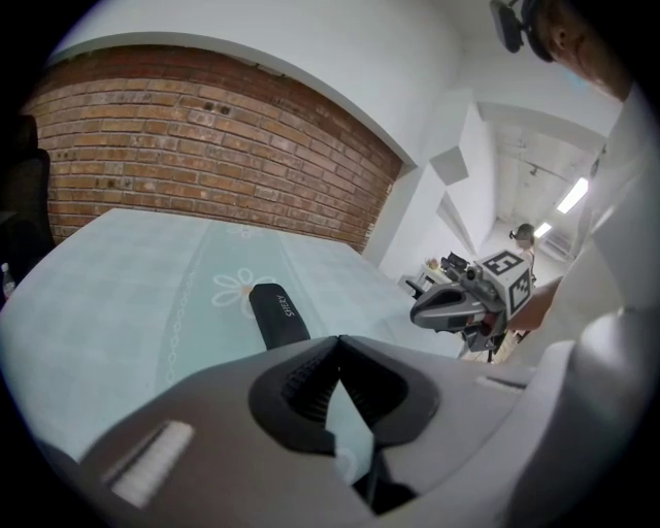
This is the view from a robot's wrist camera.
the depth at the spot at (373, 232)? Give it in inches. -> Looks like 45.0 inches.
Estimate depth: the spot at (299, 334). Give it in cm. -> The depth is 21.5 centimeters.
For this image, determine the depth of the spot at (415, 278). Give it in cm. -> Looks like 161.0 centimeters.
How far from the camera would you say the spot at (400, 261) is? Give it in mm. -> Roughly 1199 millimeters from the viewpoint.
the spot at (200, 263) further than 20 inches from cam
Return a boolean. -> false
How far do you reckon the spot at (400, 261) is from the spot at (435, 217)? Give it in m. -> Around 0.944 meters, point to point.
